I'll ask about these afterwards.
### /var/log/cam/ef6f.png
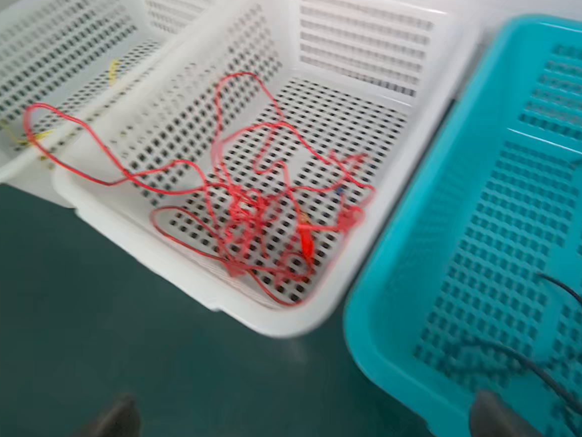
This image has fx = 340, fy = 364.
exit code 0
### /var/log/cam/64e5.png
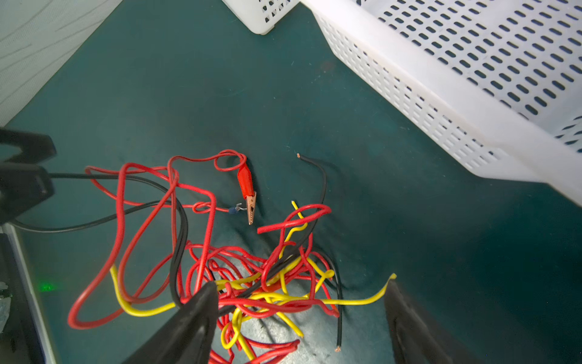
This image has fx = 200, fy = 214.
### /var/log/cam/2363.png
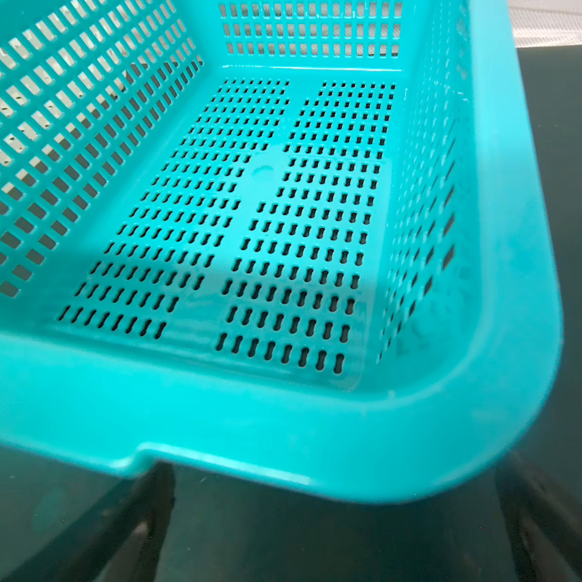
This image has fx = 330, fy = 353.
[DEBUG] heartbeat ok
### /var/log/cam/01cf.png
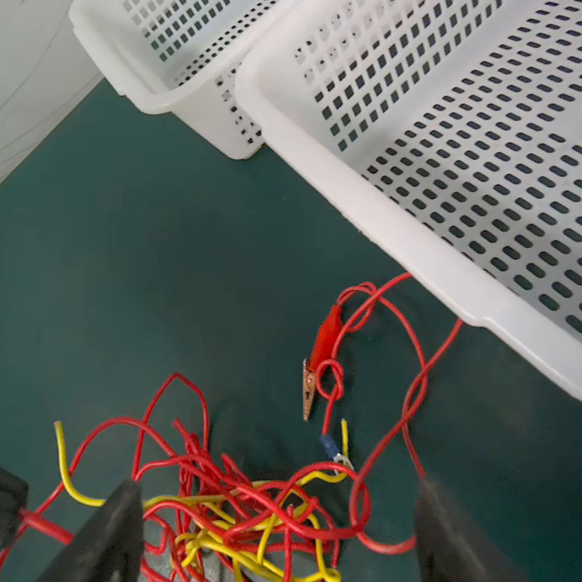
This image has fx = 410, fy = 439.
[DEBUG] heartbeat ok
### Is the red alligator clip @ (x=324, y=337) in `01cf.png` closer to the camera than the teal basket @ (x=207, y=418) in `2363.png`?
no

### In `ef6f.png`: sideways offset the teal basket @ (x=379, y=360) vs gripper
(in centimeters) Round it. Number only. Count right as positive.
4

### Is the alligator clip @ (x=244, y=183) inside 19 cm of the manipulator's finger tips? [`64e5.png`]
yes

